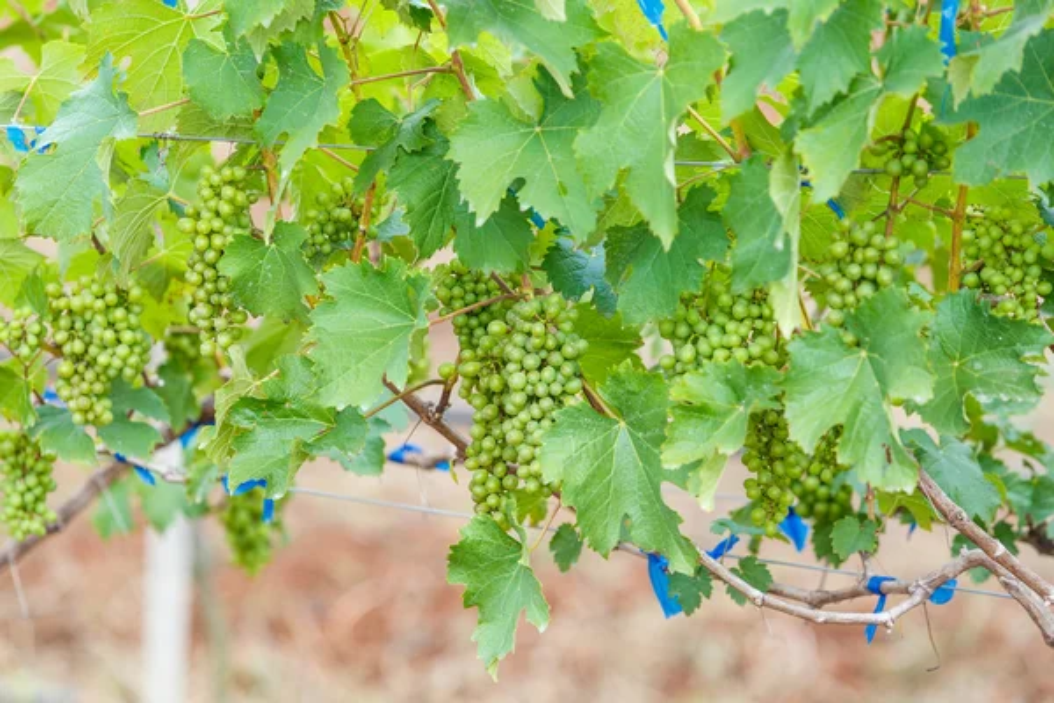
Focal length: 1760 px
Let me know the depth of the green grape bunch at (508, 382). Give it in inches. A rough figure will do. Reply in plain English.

The depth of the green grape bunch at (508, 382) is 44 inches.

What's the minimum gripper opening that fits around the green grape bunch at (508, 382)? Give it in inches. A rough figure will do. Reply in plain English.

The green grape bunch at (508, 382) has a width of 4 inches.

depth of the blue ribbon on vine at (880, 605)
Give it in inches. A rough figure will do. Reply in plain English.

The z-distance from the camera to the blue ribbon on vine at (880, 605) is 52 inches.

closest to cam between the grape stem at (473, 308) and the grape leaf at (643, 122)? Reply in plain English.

Comparing how far the grape stem at (473, 308) and the grape leaf at (643, 122) are from the camera, the nearer is the grape leaf.

